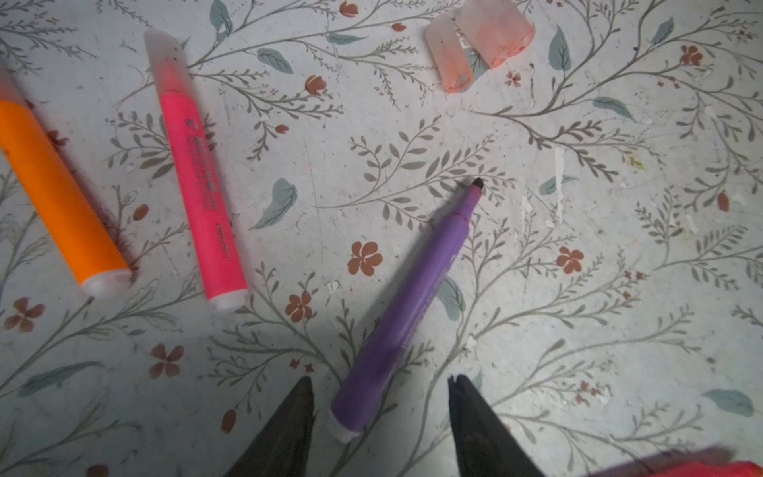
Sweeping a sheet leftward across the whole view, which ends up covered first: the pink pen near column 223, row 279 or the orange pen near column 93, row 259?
the pink pen
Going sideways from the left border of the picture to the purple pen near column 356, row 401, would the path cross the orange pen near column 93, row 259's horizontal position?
yes
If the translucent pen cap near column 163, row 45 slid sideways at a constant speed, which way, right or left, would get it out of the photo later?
right
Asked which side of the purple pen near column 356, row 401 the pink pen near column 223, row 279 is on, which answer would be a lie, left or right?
right
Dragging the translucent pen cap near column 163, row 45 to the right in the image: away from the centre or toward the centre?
toward the centre
